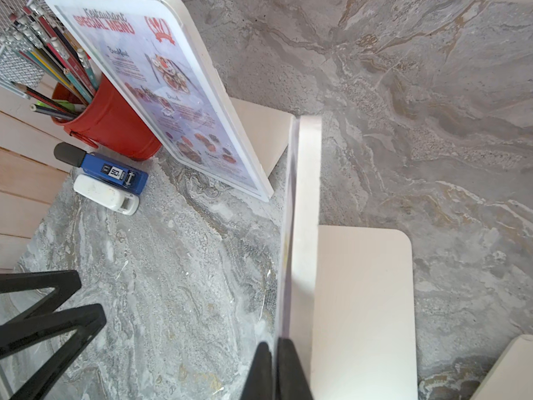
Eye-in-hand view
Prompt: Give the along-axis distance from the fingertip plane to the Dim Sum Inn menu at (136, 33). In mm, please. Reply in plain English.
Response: Approximately 171 mm.

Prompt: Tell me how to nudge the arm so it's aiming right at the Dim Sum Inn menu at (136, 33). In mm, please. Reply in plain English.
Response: Adjust 107 mm to the left and 89 mm up.

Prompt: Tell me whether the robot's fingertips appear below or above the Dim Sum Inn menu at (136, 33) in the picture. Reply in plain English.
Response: In the picture, the robot's fingertips are below the Dim Sum Inn menu at (136, 33).

